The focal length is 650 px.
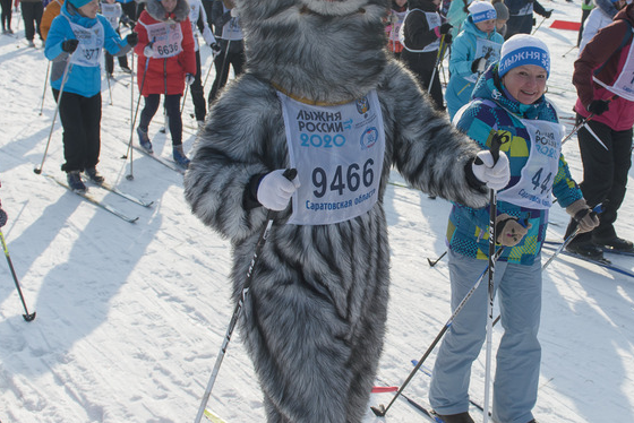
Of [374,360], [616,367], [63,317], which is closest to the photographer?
[374,360]

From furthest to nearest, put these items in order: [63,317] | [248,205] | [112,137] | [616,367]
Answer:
[112,137]
[63,317]
[616,367]
[248,205]

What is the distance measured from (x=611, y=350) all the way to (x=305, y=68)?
118 inches

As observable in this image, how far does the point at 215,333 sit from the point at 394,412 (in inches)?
54.4

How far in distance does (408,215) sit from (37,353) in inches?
138

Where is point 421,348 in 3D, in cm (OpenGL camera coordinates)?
(70, -90, -425)

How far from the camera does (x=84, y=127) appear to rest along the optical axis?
23.2 feet

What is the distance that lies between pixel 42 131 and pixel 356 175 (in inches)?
307

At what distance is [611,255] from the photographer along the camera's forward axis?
539 centimetres

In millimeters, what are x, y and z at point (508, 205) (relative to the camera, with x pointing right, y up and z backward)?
(974, 32, -3174)

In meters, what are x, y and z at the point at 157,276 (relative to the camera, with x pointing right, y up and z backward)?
(-1.21, -0.49, -5.33)

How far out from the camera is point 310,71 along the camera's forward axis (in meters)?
2.37

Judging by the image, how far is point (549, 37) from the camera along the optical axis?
16.5 metres

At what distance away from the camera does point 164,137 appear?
29.9 feet

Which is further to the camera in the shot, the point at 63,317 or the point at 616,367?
the point at 63,317

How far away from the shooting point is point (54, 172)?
25.4 ft

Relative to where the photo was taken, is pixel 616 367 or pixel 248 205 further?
pixel 616 367

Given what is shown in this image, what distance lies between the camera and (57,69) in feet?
23.7

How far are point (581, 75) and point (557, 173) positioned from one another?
6.78 feet

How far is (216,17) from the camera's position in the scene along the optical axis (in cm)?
1072

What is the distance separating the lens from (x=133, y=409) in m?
3.76

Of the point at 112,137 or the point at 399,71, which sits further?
the point at 112,137

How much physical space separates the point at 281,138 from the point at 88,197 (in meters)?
5.00
